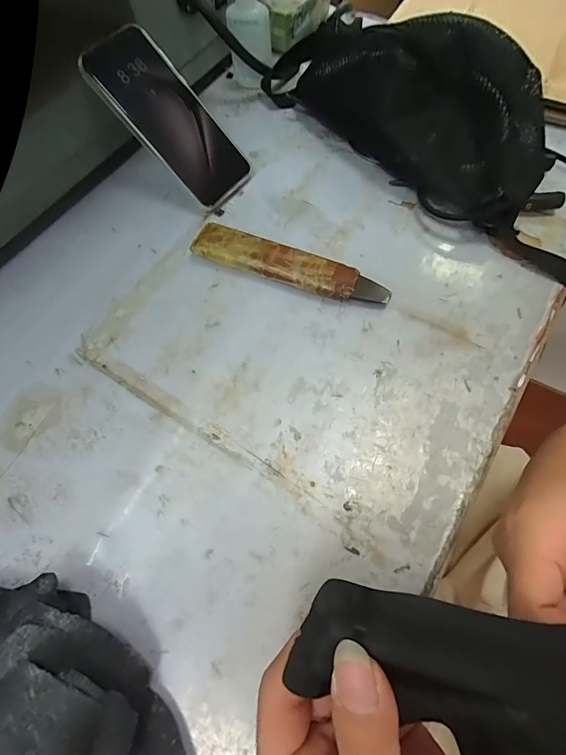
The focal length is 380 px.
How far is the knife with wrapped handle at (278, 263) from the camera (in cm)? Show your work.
Edges: (197, 236), (390, 299)
Real span parallel to the image plane ≈ 18.8 cm
Apparent span = √((390 - 197)² + (299 - 236)²) = 203 px
Distance from the camera = focal length × real span / apparent span = 380 × 18.8 / 203 = 35.2 cm
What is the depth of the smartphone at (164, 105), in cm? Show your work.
Edges: (103, 41), (231, 195)
Real span parallel to the image plane ≈ 20.0 cm
Apparent span = √((231 - 103)² + (195 - 41)²) = 200 px
Distance from the camera = focal length × real span / apparent span = 380 × 20.0 / 200 = 38.0 cm
